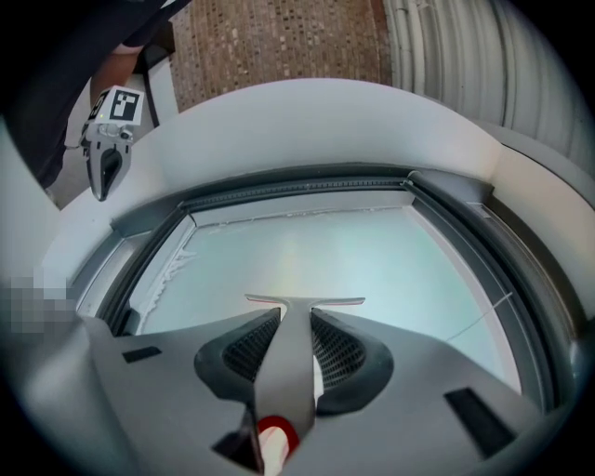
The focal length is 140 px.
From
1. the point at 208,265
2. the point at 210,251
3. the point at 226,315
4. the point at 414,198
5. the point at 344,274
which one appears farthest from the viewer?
the point at 414,198

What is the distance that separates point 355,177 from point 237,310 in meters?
0.45

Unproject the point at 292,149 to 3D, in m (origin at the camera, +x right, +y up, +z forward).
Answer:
(-0.013, 0.268, 0.380)

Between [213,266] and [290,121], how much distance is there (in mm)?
435

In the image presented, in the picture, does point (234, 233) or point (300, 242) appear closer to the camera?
point (300, 242)

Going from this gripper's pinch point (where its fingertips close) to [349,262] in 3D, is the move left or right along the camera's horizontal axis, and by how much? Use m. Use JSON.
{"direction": "right", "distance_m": 0.112}

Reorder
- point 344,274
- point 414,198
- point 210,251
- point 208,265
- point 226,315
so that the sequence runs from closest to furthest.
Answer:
point 226,315, point 344,274, point 208,265, point 210,251, point 414,198

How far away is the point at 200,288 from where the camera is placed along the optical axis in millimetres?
250

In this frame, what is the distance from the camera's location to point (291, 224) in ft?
1.27

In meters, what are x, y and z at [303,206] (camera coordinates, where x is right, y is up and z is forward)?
(0.021, 0.092, 0.406)

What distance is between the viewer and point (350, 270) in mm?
256

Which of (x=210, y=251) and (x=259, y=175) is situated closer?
(x=210, y=251)

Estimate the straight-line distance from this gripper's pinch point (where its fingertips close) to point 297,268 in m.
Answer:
0.17

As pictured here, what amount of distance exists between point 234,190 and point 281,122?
0.24 metres

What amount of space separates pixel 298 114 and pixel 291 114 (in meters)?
0.02

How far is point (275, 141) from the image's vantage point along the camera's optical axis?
364 mm

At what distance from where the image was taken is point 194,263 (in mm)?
307

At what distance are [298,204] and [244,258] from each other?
0.704ft

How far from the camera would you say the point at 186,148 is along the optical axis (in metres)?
0.34

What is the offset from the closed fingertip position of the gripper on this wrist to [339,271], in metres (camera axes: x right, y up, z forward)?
(0.090, -0.010, 0.151)

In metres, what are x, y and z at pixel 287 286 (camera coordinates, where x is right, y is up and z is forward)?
(-0.016, -0.088, 0.244)

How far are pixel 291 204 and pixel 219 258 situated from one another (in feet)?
0.80

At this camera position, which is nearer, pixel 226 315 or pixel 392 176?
pixel 226 315

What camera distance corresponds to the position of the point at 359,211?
1.329 ft

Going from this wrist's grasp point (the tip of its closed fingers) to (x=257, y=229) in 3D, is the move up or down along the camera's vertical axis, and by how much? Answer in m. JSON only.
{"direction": "up", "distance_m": 0.078}

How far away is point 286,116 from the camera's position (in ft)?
1.04

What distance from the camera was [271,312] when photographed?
106 mm
